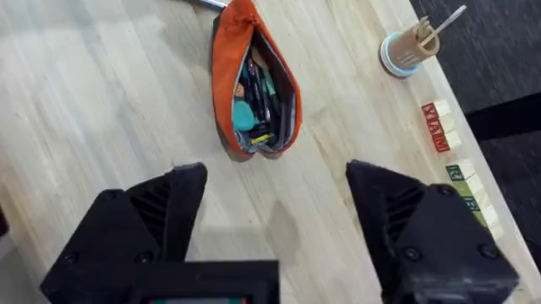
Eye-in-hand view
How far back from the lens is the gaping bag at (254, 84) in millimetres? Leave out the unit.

442

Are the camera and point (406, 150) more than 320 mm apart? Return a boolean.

True

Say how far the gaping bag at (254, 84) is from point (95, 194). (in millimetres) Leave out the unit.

255

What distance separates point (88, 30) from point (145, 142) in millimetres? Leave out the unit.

172

